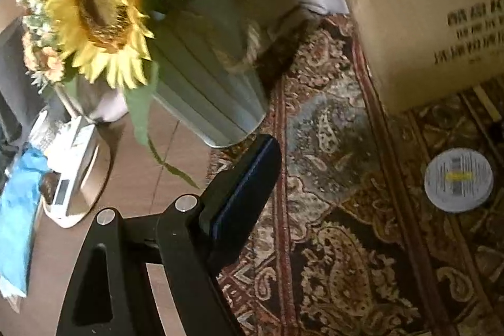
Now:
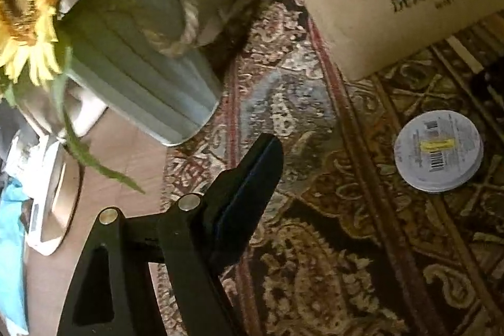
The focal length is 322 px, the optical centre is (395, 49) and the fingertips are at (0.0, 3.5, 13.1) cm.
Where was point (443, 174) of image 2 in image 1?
[461, 199]
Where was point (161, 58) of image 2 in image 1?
[224, 73]
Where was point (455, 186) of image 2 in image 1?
[469, 209]
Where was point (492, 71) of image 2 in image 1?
out of view
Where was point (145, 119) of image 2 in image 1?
[198, 121]
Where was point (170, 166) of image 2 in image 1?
[215, 166]
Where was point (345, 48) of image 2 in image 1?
[391, 89]
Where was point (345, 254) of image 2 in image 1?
[375, 254]
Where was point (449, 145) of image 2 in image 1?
[467, 176]
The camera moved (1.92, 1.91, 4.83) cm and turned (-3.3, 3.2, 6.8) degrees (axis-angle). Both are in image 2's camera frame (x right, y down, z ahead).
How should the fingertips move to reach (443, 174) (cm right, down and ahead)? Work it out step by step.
Same point in image 1: (461, 199)
Lens distortion: too large to triangulate
Estimated depth ≈ 15.6 cm
Right of the camera ≈ 2.5 cm
Down from the camera ≈ 6.4 cm
Offset = (right, down, depth) - fingertips = (2.5, 6.4, 15.6) - (0.0, 3.5, 13.1) = (2.5, 2.9, 2.5) cm
Between the fingers? no
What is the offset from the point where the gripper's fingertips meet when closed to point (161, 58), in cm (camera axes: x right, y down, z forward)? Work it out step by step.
Same point in image 1: (224, 73)
Lens distortion: too large to triangulate
Estimated depth ≈ 20.5 cm
Right of the camera ≈ -18.5 cm
Down from the camera ≈ 0.7 cm
Offset = (right, down, depth) - fingertips = (-18.5, 0.7, 20.5) - (0.0, 3.5, 13.1) = (-18.5, -2.8, 7.4) cm
Between the fingers? no
